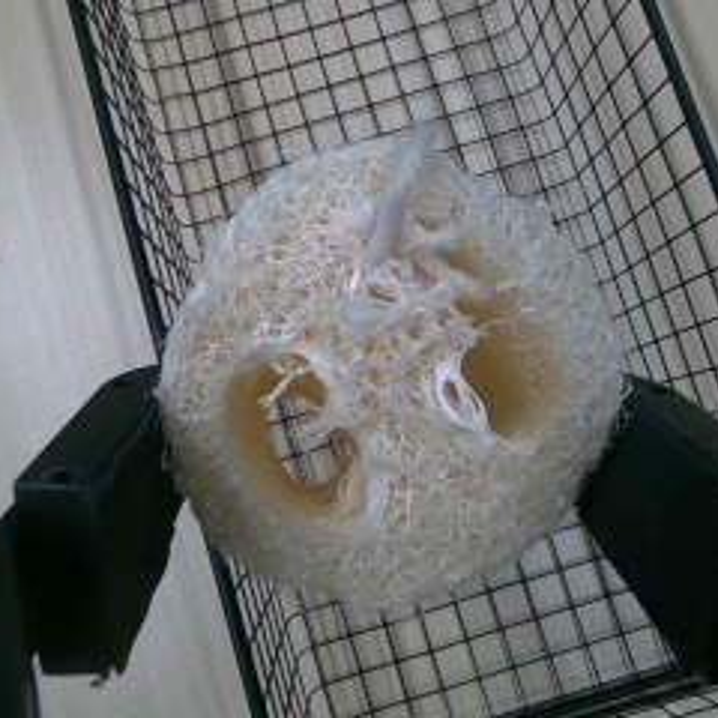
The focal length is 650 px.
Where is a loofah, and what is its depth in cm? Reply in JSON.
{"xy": [393, 312], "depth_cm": 7.1}
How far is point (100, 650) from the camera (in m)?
0.07
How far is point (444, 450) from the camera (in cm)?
7.3
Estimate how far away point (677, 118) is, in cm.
24.5
